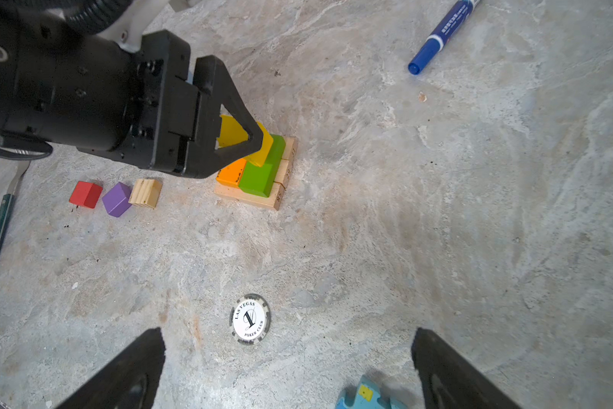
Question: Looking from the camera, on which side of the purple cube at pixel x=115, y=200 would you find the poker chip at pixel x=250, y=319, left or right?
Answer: right

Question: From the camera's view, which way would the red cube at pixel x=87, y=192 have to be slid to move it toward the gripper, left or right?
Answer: right

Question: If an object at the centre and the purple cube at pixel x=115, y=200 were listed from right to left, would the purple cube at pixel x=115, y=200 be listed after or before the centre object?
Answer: after

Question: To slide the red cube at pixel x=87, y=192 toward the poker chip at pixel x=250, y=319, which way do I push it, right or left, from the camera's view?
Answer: right

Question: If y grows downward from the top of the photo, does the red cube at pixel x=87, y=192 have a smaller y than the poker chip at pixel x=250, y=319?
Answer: yes

